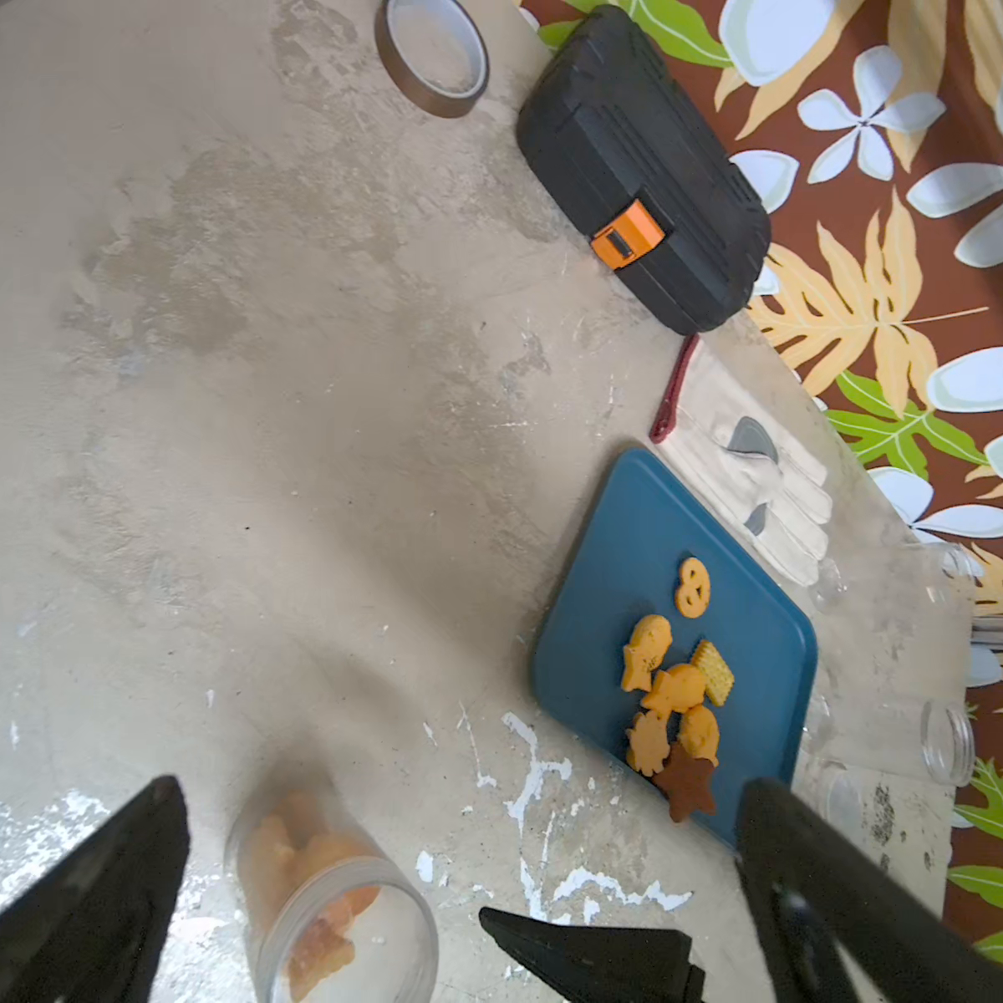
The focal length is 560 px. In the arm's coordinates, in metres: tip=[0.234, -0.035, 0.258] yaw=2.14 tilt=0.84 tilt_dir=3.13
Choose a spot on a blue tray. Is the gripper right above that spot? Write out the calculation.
Blue tray: at (649, 527)
Where the gripper would land: (223, 683)
Offset right in the image ≈ 0.327 m
Offset up in the image ≈ 0.101 m
Image right, in the arm's axes = (cos(yaw), sin(yaw)) = (cos(2.14), sin(2.14)) = (-0.539, 0.842)
Image up, in the arm's axes = (-sin(yaw), cos(yaw)) = (-0.842, -0.539)
Move = offset right · image right + offset up · image up = 0.327 · (-0.539, 0.842) + 0.101 · (-0.842, -0.539) = (-0.261, 0.221) m
New position = tip + move = (0.234, -0.035) + (-0.261, 0.221) = (-0.027, 0.186) m
Length of the move = √((-0.261)² + 0.221²) = 0.342 m
Lined up (within 0.02 m)? 0.342 ≥ 0.02, so no
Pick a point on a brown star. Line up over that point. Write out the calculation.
Brown star: at (682, 781)
Where the gripper would land: (223, 683)
Offset right in the image ≈ 0.326 m
Offset up in the image ≈ -0.084 m
Image right, in the arm's axes = (cos(yaw), sin(yaw)) = (cos(2.14), sin(2.14)) = (-0.539, 0.842)
Image up, in the arm's axes = (-sin(yaw), cos(yaw)) = (-0.842, -0.539)
Move = offset right · image right + offset up · image up = 0.326 · (-0.539, 0.842) + (-0.084) · (-0.842, -0.539) = (-0.105, 0.320) m
New position = tip + move = (0.234, -0.035) + (-0.105, 0.320) = (0.129, 0.285) m
Length of the move = √((-0.105)² + 0.320²) = 0.337 m
Already lined up (within 0.02 m)? 0.337 ≥ 0.02, so no
